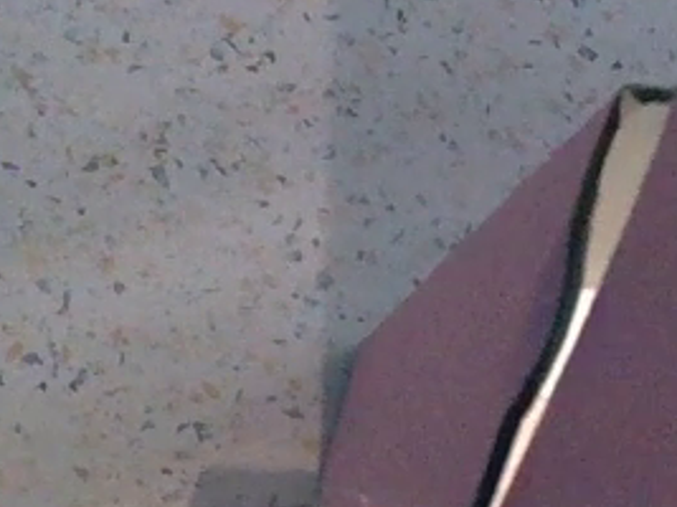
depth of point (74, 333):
17.1 cm
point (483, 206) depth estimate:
20.3 cm
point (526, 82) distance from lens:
21.4 cm
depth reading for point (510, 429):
7.1 cm
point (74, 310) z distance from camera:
17.2 cm
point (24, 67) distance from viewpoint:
18.1 cm
